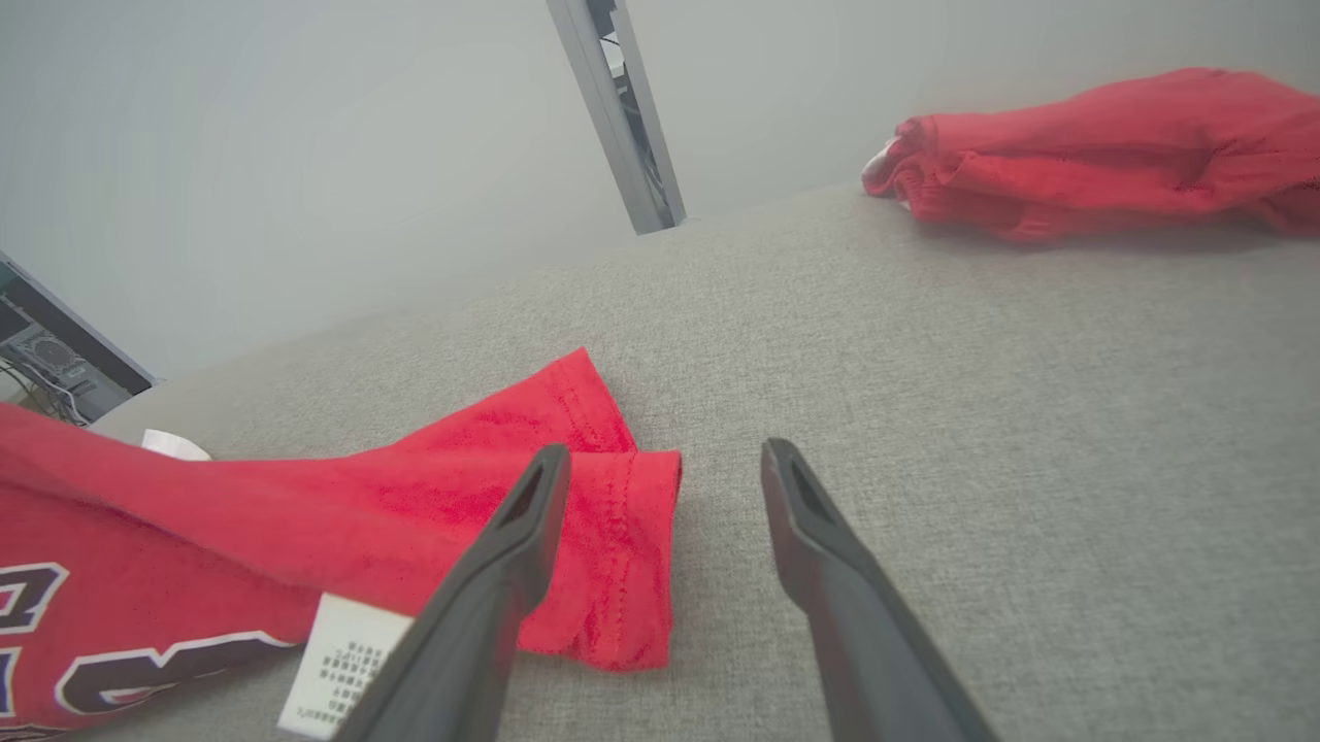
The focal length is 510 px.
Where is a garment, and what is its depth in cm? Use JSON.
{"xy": [1180, 147], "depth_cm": 16.8}
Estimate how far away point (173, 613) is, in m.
0.168
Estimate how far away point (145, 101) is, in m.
0.578
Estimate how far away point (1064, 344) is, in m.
0.170
